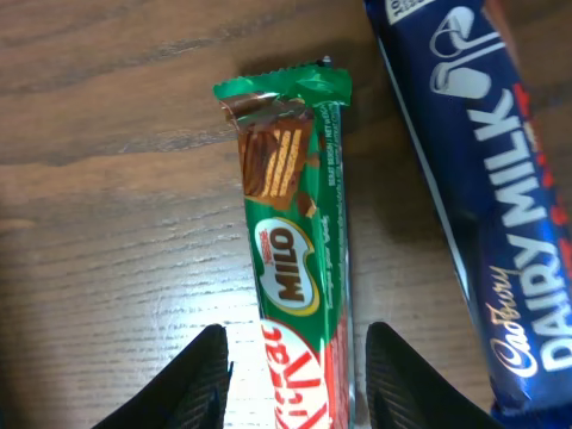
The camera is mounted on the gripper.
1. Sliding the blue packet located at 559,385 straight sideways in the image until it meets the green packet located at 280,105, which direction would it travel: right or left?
left
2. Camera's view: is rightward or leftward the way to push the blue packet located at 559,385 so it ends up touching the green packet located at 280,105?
leftward
